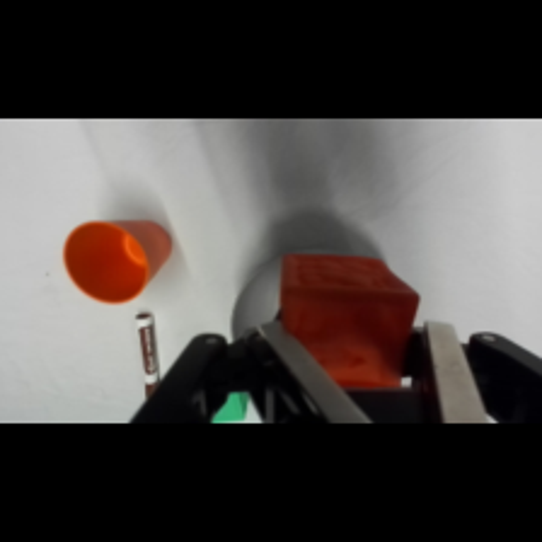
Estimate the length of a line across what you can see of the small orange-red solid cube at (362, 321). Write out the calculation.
Actual size ≈ 5.0 cm
Endpoints: (282, 317), (412, 325)
Apparent size = sqrt((412 - 282)^2 + (325 - 317)^2) = 130 px
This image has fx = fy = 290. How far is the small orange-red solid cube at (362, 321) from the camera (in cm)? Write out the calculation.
Distance from the camera = focal length * actual size / apparent size = 290 * 5.0 / 130 = 11.2 cm
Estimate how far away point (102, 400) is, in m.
0.411
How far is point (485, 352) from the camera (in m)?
0.106
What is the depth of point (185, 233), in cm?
33.3
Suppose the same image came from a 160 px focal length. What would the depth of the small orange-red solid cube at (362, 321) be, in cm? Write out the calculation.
Distance from the camera = focal length * actual size / apparent size = 160 * 5.0 / 130 = 6.2 cm
